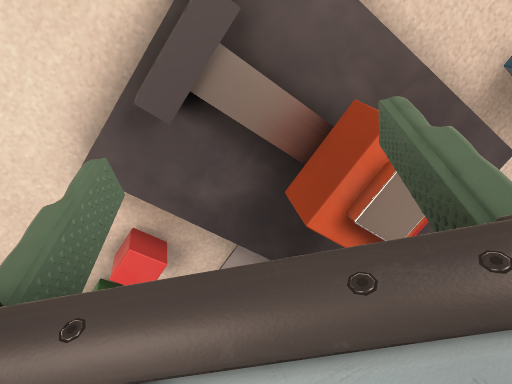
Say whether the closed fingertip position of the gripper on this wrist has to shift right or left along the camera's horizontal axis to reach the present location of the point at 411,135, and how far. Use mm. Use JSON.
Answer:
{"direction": "right", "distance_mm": 55}

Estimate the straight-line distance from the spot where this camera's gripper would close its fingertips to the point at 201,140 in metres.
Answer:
0.199

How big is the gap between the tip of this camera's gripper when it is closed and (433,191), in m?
0.076

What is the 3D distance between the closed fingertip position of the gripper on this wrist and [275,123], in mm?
178

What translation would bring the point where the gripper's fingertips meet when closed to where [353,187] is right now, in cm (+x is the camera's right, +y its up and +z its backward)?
(7.8, -1.4, -11.9)

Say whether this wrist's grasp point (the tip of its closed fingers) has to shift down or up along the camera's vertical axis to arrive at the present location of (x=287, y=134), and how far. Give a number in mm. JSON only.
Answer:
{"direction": "up", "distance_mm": 35}

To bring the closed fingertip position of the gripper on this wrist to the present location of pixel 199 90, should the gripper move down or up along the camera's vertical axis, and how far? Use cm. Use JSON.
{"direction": "up", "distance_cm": 6.5}

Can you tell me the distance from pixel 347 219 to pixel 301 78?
140mm

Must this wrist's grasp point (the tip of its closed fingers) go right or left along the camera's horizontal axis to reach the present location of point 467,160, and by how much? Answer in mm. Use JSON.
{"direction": "right", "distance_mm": 63}

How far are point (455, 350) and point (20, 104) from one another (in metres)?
0.393

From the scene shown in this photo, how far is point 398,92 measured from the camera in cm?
36.4

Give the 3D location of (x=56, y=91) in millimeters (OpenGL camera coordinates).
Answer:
(-185, 93, -340)

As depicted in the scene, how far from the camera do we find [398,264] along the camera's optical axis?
61 millimetres

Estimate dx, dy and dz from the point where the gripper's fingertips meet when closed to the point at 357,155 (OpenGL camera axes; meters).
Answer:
(0.079, 0.009, -0.113)

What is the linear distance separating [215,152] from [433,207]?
0.870ft

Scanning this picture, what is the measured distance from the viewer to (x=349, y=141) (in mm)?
281

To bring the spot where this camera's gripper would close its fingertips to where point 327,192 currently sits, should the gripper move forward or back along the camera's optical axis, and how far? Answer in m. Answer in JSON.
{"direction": "forward", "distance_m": 0.123}

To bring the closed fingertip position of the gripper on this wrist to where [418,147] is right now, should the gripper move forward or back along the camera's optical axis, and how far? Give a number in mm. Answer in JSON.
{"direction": "back", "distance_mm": 42}

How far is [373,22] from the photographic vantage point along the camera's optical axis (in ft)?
1.077

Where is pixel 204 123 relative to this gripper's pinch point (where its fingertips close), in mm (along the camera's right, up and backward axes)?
(-42, 46, -184)
